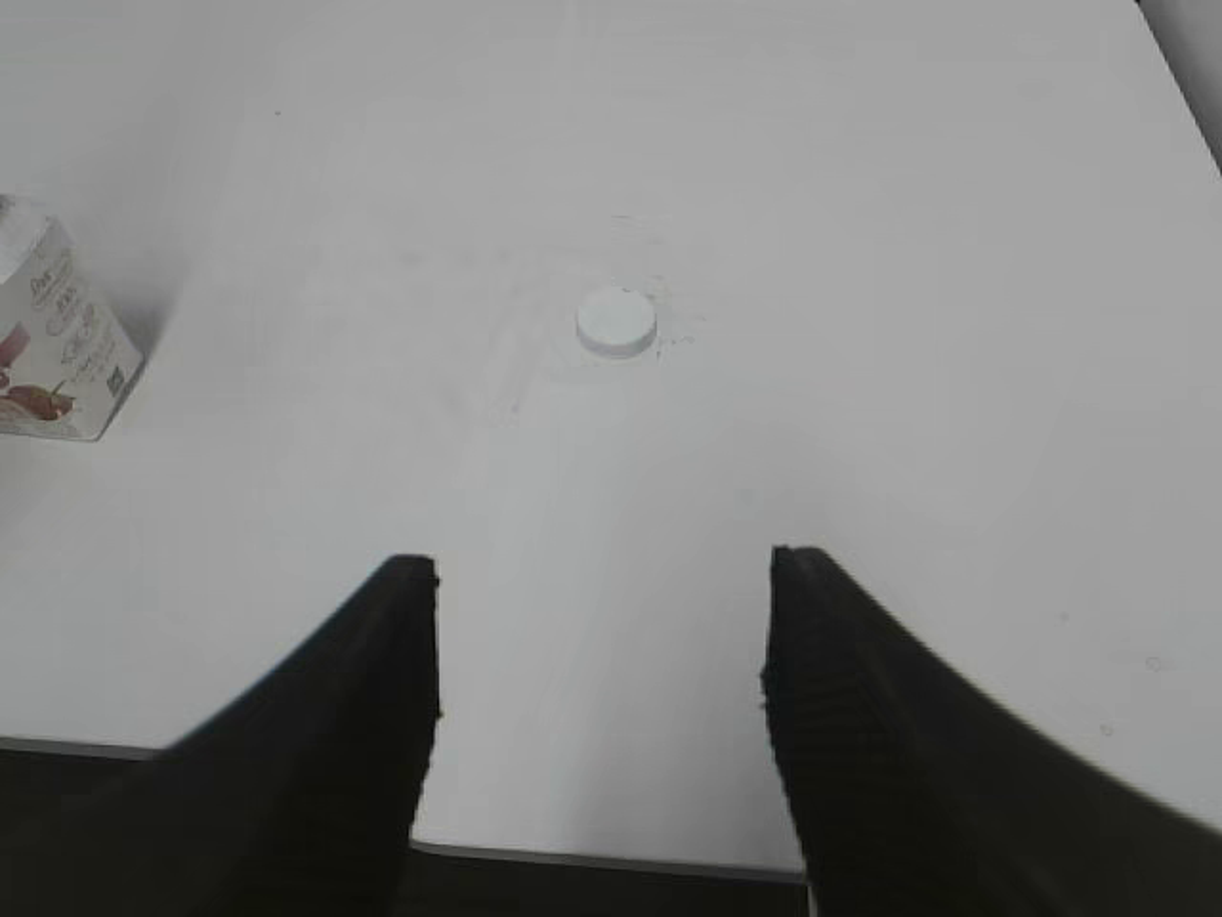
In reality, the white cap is four centimetres wide.
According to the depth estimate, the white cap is forty-five centimetres from the camera.
